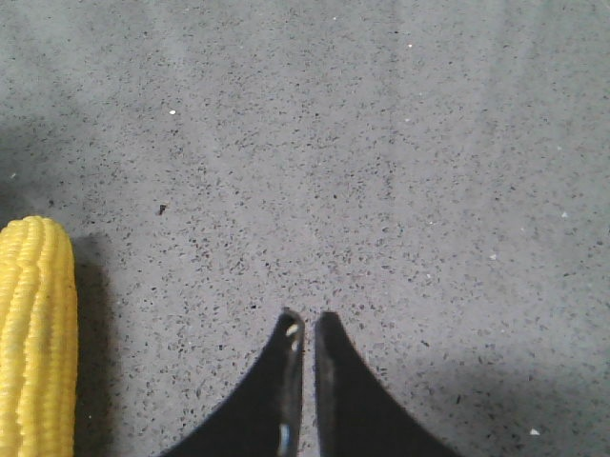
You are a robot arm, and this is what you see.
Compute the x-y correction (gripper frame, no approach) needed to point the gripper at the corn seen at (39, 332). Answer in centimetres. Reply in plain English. In the gripper frame, pointing the fingers straight at the corn seen at (39, 332) calls for a shift of 11.7 centimetres to the left and 4.8 centimetres down.
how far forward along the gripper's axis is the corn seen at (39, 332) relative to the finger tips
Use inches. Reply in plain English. To be level with the corn seen at (39, 332), the gripper must still advance 3.1 inches.
